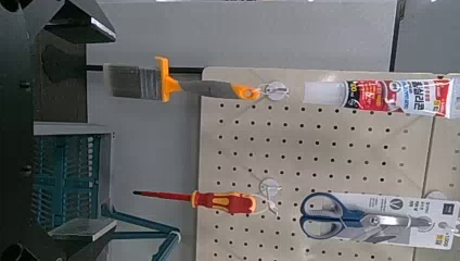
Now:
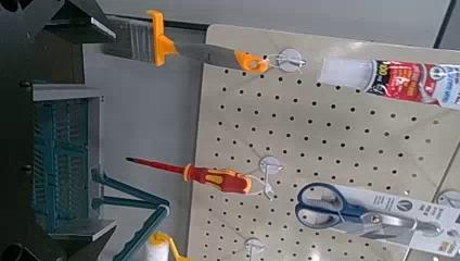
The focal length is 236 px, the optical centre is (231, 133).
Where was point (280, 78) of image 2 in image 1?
[269, 107]
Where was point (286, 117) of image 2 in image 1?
[279, 141]
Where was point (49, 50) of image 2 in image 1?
[57, 100]
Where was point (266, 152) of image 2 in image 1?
[265, 175]
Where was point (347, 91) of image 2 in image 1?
[328, 113]
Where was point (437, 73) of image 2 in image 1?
[395, 86]
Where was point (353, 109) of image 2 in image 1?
[335, 127]
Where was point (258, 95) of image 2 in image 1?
[252, 123]
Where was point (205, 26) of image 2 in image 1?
[201, 69]
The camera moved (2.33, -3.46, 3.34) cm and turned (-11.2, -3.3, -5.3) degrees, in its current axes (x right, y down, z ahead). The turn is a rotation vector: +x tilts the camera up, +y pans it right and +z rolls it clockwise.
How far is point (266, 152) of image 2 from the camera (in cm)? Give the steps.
Same point in image 1: (265, 175)
Lens distortion: small
With the camera's turn undone = (265, 175) rotated by (11.2, 3.3, 5.3) degrees = (276, 132)
Parallax in y = 132 - 152 = -20 px
Pixels from centre = 132 - 133 = -1 px
Depth = (focal length · move down - pixels from centre · move ahead) / parallax = (236 · (-3.46) - (-1) · 3.34) / (-20) = (-816.56 - (-3.34)) / (-20) = -813.22 / (-20) = 40.7 cm
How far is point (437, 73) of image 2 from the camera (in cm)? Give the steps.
Same point in image 1: (395, 86)
Lens distortion: small
With the camera's turn undone = (395, 86) rotated by (11.2, 3.3, 5.3) degrees = (432, 50)
Parallax in y = 50 - 73 = -23 px
Pixels from centre = 50 - 133 = -83 px
Depth = (focal length · move down - pixels from centre · move ahead) / parallax = (236 · (-3.46) - (-83) · 3.34) / (-23) = (-816.56 - (-277.22)) / (-23) = -539.34 / (-23) = 23.4 cm
